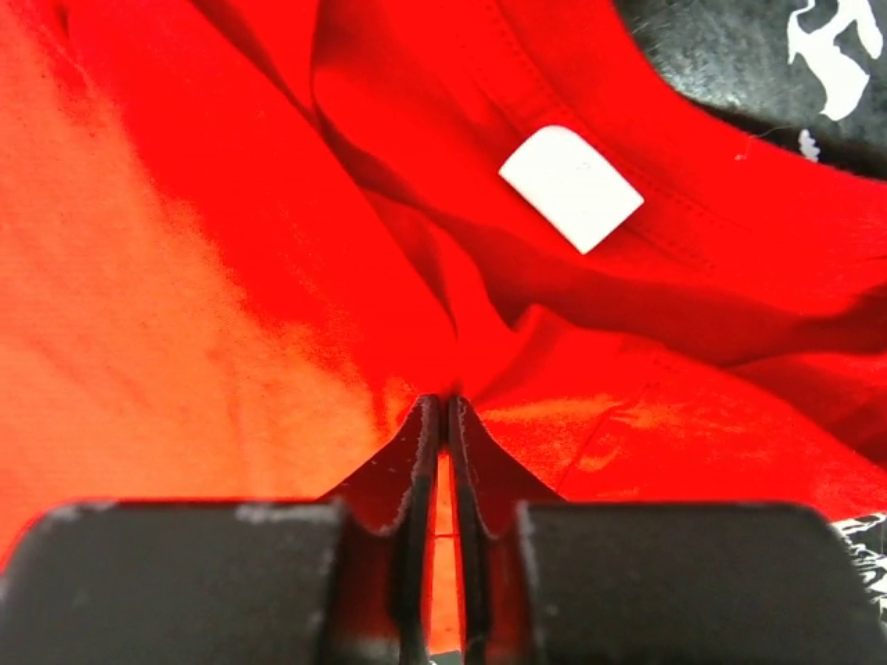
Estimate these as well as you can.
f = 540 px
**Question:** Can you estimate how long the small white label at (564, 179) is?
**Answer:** Around 2.5cm

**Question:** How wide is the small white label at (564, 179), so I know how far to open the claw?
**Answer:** Around 1.6cm

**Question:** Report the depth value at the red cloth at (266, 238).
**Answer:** Around 14.6cm

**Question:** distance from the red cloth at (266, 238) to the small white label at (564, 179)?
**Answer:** Around 8.1cm

